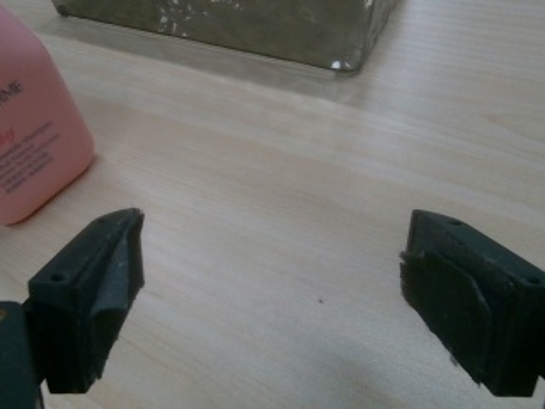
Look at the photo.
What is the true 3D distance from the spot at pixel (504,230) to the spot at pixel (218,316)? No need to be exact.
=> 13 cm.
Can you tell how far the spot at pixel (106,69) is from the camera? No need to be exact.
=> 25 cm.
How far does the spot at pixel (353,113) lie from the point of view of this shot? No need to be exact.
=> 21 cm.
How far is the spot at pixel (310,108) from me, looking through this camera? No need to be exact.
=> 22 cm.
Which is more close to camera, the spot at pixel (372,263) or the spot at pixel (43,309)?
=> The spot at pixel (43,309).
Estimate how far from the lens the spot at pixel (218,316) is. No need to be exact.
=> 15 cm.
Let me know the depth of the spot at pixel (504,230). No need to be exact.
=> 17 cm.
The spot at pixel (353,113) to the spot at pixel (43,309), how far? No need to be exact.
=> 19 cm.
